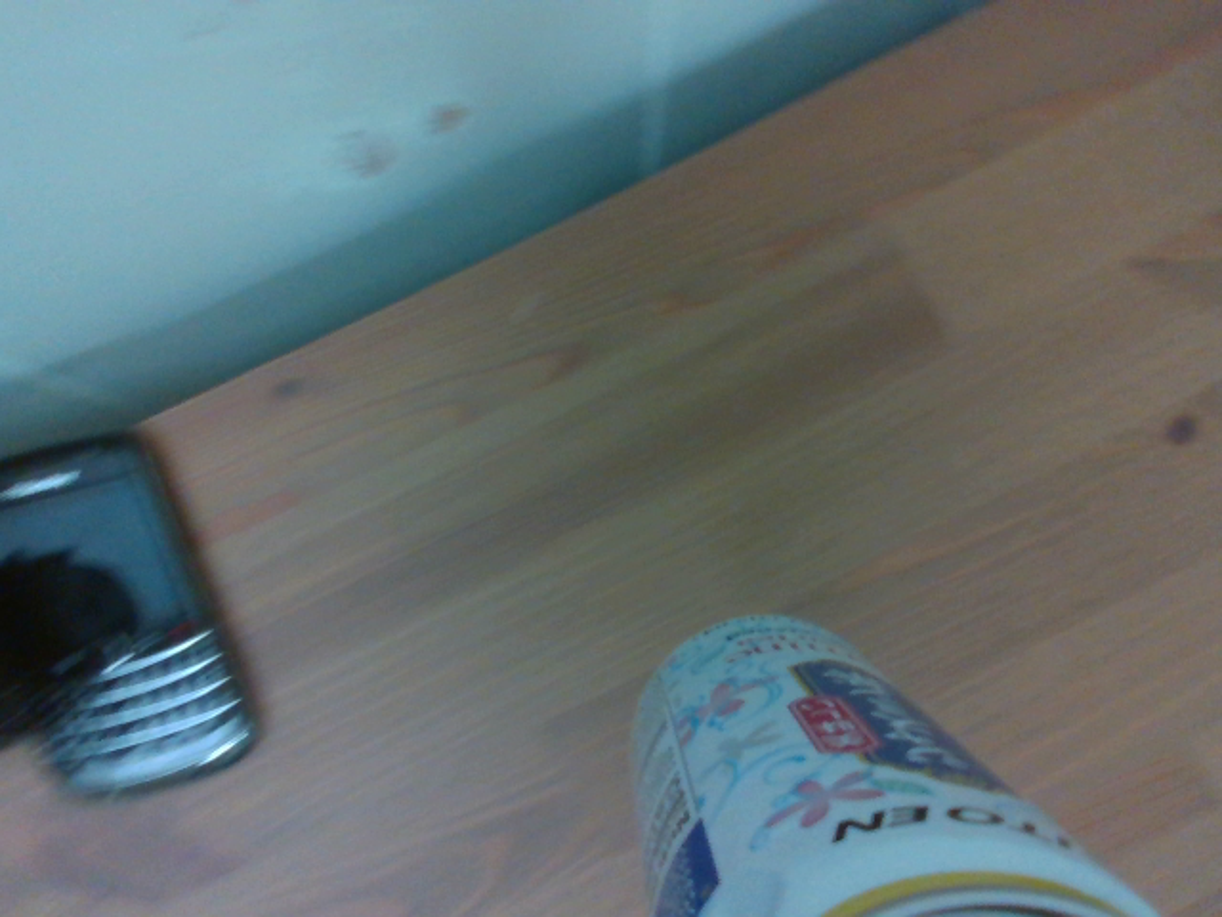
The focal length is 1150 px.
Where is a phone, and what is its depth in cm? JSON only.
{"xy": [121, 642], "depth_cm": 35.7}
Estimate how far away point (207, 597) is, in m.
0.361
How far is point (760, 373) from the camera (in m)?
0.357
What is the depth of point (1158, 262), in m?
0.364
